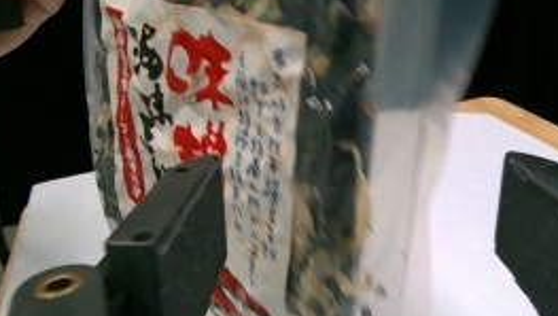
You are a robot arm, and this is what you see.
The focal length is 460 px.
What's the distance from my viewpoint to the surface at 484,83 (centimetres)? 144.8 cm
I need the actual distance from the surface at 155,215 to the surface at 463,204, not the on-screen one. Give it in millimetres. 353 mm
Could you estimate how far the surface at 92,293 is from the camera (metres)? 0.065 m
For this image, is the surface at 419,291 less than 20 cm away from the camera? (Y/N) N
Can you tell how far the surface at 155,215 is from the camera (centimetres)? 7.8 cm
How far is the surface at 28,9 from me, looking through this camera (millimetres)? 264 mm
